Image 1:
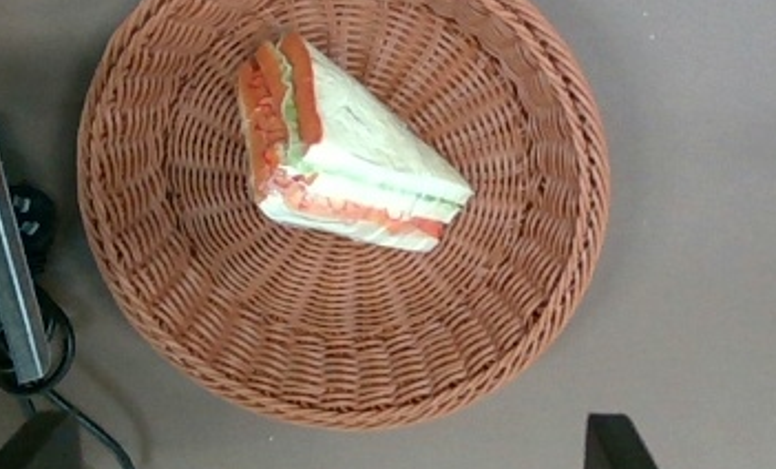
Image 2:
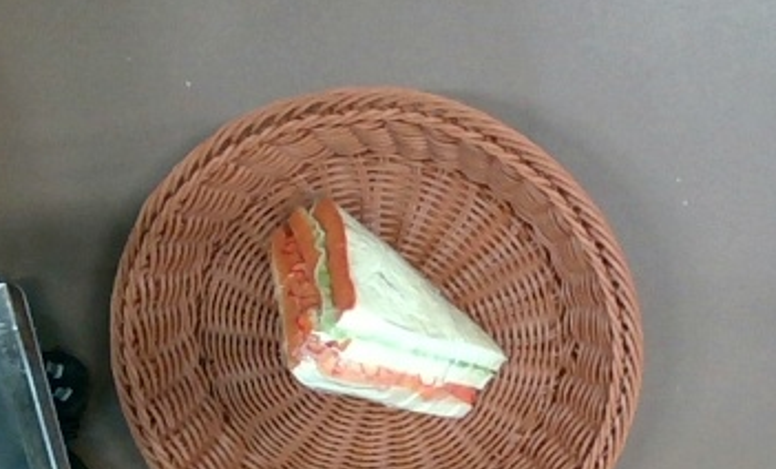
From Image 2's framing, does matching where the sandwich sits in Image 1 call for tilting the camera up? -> No.
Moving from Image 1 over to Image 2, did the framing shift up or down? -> Up.
